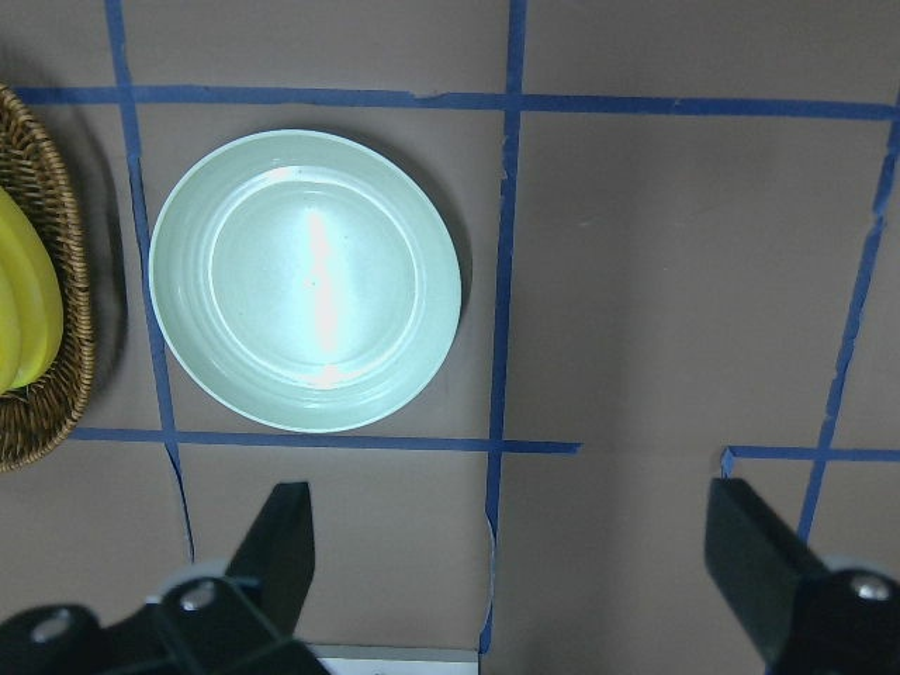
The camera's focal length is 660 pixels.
Give your best guess for how wide the plate at (x=304, y=267) is. Answer in cm. Format: JSON -> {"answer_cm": 19.7}
